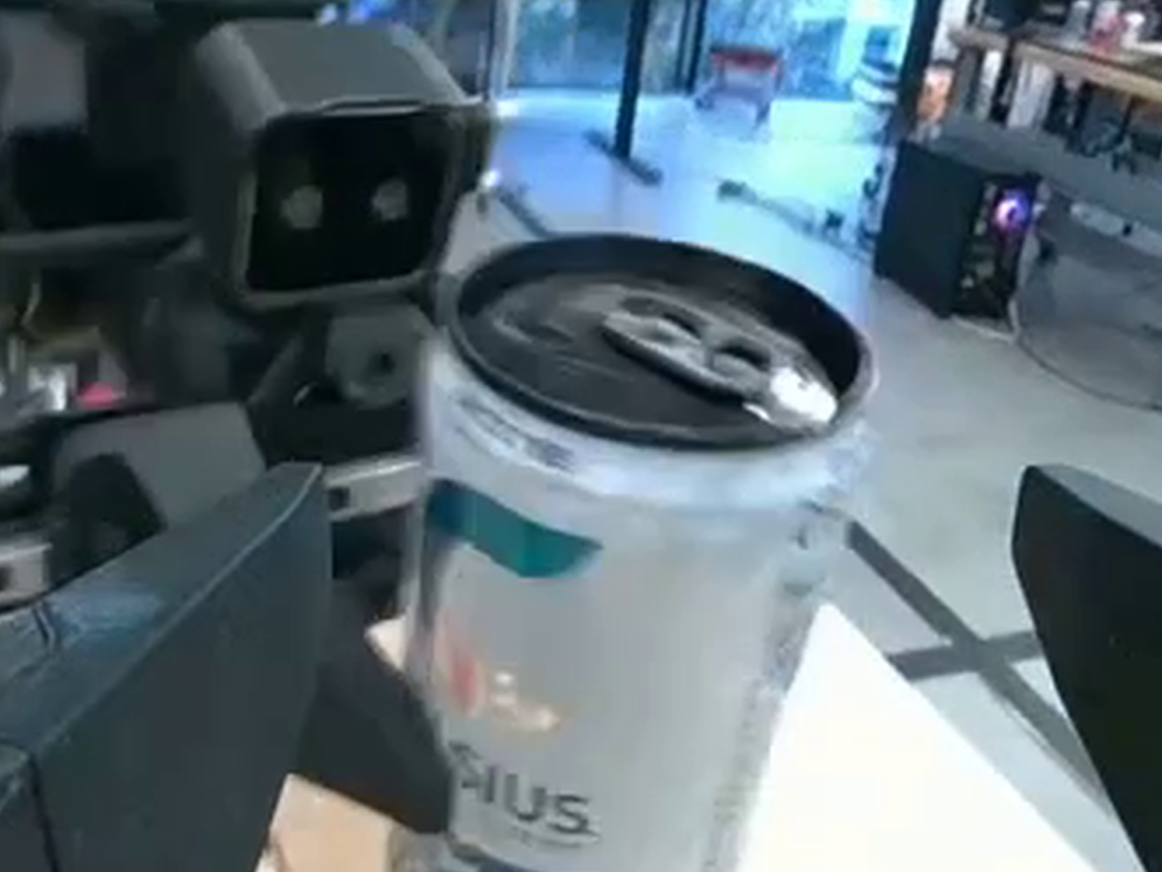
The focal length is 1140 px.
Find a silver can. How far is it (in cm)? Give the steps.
Location: (645, 379)
Edges: (407, 593), (808, 629)
Apparent span = √((808 - 407)² + (629 - 593)²) = 403 px
True span ≈ 5.0 cm
Depth = focal length · true span / apparent span = 1140 · 5.0 / 403 = 14.1 cm
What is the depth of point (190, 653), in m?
0.076
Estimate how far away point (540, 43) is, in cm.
467.7
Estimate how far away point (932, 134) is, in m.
3.609
